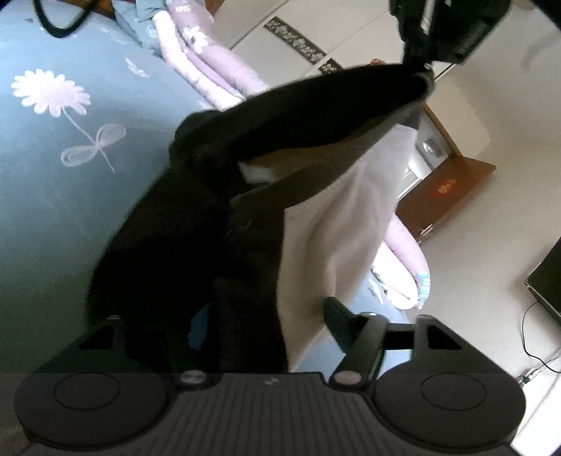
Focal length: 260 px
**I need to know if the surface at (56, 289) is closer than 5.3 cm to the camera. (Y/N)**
N

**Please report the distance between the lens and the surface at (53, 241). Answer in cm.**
Looks like 13.6 cm.

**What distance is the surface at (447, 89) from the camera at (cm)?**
216.8 cm, roughly.

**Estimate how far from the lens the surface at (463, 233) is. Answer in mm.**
Its depth is about 1792 mm.

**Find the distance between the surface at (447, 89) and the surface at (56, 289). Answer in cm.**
roughly 351.8 cm

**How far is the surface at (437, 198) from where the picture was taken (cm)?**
It's 234.0 cm away.

